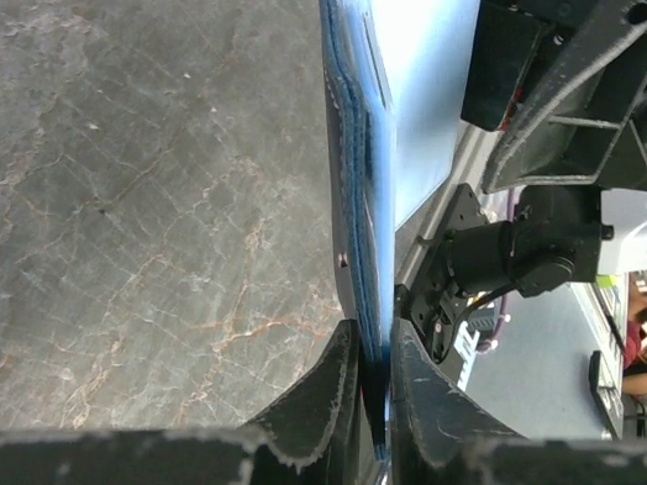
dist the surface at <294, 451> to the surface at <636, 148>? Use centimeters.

Roughly 29.7 cm

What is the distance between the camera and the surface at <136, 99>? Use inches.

Roughly 11.8 in

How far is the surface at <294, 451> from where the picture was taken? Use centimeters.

Roughly 6.7 cm

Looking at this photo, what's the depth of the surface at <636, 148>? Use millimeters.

Roughly 288 mm

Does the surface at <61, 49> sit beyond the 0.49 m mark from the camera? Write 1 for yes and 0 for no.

0

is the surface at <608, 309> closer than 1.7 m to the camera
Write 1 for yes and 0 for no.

1

